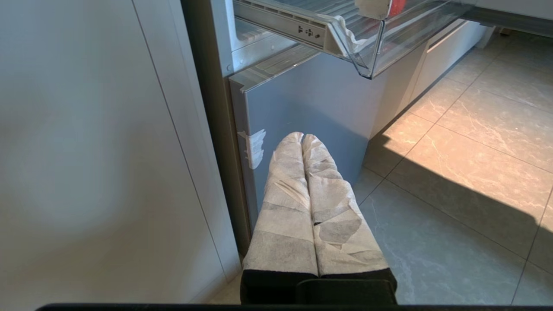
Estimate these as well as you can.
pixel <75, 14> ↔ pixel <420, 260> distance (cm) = 121.2
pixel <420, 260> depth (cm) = 106.5
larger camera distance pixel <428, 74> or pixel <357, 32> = pixel <428, 74>
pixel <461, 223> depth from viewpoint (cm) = 117.2
